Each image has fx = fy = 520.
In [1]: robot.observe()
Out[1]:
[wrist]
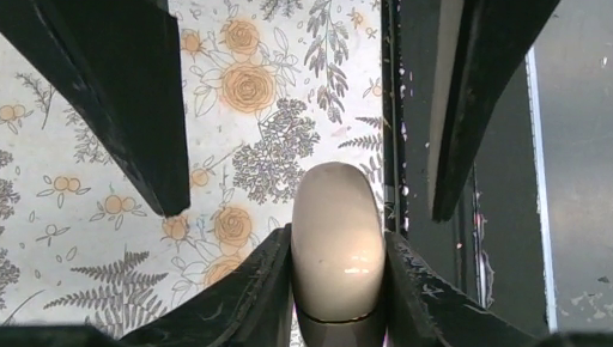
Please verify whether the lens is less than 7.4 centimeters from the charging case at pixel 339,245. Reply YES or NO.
NO.
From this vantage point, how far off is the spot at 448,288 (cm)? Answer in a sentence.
The distance from the camera to the spot at 448,288 is 9.7 centimeters.
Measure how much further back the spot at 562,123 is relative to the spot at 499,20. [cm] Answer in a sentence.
Measured from the camera, the spot at 562,123 sits behind the spot at 499,20 by 35.8 centimeters.
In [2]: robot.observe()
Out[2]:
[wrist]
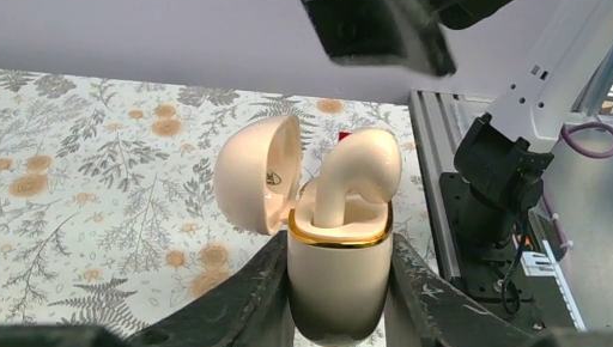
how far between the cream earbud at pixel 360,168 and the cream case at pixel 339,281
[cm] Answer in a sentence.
The distance from the cream earbud at pixel 360,168 to the cream case at pixel 339,281 is 2.3 centimeters.
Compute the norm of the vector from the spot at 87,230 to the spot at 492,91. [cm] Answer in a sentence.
The spot at 492,91 lies at a distance from the spot at 87,230 of about 63.7 centimeters.
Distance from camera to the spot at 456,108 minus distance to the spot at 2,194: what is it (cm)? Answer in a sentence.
From the viewpoint, the spot at 456,108 is farther than the spot at 2,194 by approximately 20.8 centimeters.
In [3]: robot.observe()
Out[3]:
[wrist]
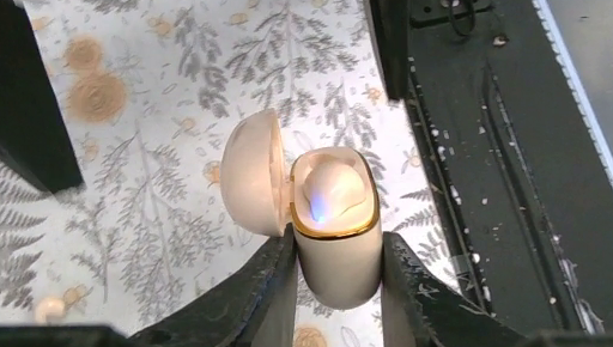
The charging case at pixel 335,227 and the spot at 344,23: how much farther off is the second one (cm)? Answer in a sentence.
In this image, the spot at 344,23 is behind the charging case at pixel 335,227 by roughly 30.6 centimeters.
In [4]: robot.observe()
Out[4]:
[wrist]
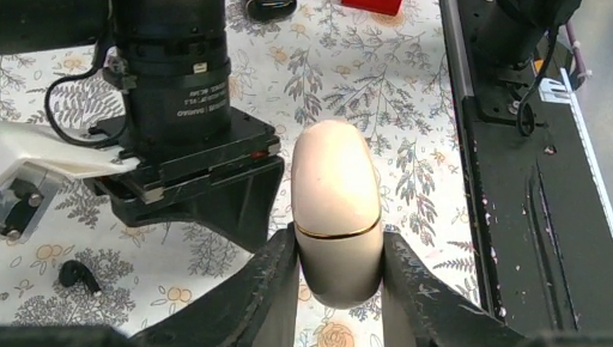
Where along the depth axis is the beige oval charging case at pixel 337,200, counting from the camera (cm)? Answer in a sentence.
The beige oval charging case at pixel 337,200 lies at roughly 12.4 centimeters from the camera.
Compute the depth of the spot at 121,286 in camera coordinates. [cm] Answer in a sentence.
The spot at 121,286 is at a depth of 36.8 centimeters.
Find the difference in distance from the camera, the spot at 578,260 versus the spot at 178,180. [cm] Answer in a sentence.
The additional distance from the camera to the spot at 578,260, beyond the spot at 178,180, is 14.4 centimeters.
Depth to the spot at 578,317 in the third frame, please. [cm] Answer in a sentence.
The z-distance from the camera to the spot at 578,317 in the third frame is 34.7 centimeters.
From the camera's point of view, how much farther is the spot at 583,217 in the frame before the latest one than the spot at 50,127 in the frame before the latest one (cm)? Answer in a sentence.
Behind the spot at 50,127 in the frame before the latest one, at a greater camera distance, sits the spot at 583,217 in the frame before the latest one, by 22.8 centimeters.
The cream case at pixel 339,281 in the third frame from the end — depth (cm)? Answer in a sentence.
The depth of the cream case at pixel 339,281 in the third frame from the end is 10.3 centimeters.
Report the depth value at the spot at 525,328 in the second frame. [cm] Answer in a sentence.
Along the camera's viewing axis, the spot at 525,328 in the second frame is 49.5 centimeters out.
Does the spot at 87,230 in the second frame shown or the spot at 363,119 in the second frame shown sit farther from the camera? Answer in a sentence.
Of the spot at 87,230 in the second frame shown and the spot at 363,119 in the second frame shown, the more distant from the viewpoint is the spot at 363,119 in the second frame shown.
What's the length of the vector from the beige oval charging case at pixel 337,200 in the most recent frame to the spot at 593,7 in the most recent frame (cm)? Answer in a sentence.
distance from the beige oval charging case at pixel 337,200 in the most recent frame to the spot at 593,7 in the most recent frame is roughly 65.5 centimeters
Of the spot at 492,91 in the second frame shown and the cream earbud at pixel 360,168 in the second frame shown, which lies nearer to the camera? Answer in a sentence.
Looking at the spot at 492,91 in the second frame shown and the cream earbud at pixel 360,168 in the second frame shown, what sits nearer the lens is the cream earbud at pixel 360,168 in the second frame shown.
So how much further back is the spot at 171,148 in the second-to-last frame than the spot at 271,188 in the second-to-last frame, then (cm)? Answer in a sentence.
The difference in camera distance, the spot at 171,148 in the second-to-last frame minus the spot at 271,188 in the second-to-last frame, is 28.2 centimeters.
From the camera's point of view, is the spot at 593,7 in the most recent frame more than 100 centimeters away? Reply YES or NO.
NO.
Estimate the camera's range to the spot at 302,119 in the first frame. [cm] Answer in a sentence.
Seen from the camera, the spot at 302,119 in the first frame lies at a depth of 40.1 centimeters.
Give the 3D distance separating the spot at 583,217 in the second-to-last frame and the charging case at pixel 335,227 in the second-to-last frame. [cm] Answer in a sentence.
A string stretched from the spot at 583,217 in the second-to-last frame to the charging case at pixel 335,227 in the second-to-last frame would measure 31.5 centimeters.
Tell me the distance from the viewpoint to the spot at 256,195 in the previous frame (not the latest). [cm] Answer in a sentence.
Relative to the camera, the spot at 256,195 in the previous frame (not the latest) sits at a depth of 12.3 centimeters.
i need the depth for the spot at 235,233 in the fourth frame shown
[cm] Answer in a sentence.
The spot at 235,233 in the fourth frame shown has a depth from the camera of 33.5 centimeters.
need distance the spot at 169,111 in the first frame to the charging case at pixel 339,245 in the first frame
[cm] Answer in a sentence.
The spot at 169,111 in the first frame and the charging case at pixel 339,245 in the first frame are 5.3 centimeters apart.
